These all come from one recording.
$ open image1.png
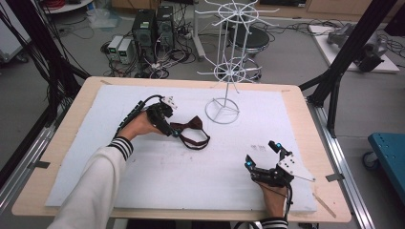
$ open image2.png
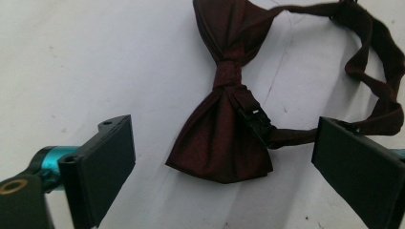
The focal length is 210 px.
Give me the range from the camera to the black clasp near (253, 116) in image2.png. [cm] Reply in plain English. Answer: I'd say 9.6 cm.
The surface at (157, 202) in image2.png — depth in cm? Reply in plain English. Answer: 11.5 cm from the camera.
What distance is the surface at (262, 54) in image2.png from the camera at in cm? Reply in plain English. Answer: About 14.2 cm.
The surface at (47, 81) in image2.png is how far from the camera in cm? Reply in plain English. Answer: Estimated at 13.7 cm.
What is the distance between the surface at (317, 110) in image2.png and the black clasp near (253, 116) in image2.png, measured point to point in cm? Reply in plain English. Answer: It's about 6.0 cm.
